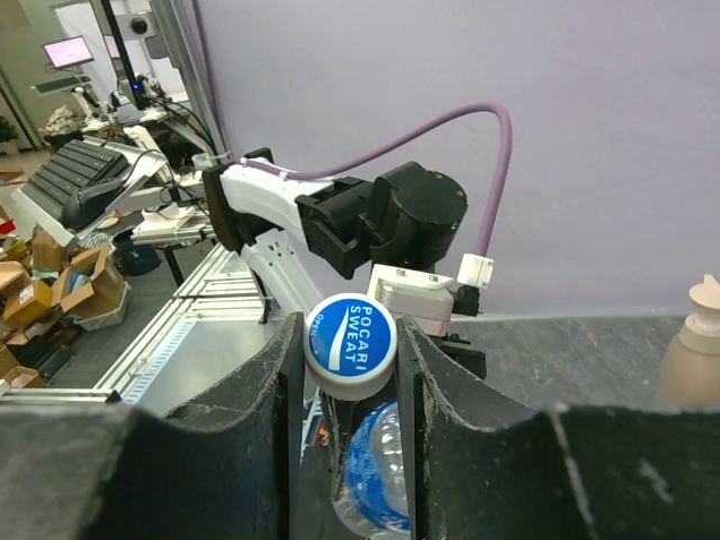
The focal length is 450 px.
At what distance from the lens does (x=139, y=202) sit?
2.735ft

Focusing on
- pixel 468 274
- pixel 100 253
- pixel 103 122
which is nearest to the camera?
pixel 468 274

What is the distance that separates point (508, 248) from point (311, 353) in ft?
2.524

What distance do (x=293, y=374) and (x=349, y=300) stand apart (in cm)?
4.2

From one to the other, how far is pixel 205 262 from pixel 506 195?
83.7cm

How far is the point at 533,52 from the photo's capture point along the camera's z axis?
64.4cm

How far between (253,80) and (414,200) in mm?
549

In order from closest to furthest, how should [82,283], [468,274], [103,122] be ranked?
1. [468,274]
2. [82,283]
3. [103,122]

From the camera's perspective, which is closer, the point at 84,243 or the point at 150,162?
the point at 150,162

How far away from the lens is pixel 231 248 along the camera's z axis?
0.603 meters

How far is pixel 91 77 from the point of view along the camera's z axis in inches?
150.69

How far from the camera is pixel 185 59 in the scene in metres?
0.712

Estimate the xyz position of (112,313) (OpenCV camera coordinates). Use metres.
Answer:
(-1.407, 0.245, 2.499)

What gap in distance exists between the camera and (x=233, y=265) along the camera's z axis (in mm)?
1191

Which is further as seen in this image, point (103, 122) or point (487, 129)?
point (103, 122)

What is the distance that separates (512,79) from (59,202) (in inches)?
28.56

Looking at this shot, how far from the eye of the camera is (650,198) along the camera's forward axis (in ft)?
2.371

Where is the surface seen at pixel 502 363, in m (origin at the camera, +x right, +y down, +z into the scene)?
(0.234, 0.155, 0.728)

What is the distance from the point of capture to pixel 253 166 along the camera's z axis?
0.537m

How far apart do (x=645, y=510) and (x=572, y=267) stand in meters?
0.868

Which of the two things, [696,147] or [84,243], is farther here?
[84,243]

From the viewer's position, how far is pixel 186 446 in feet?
0.107

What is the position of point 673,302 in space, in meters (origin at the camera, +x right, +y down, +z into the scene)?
(0.577, 0.061, 0.812)
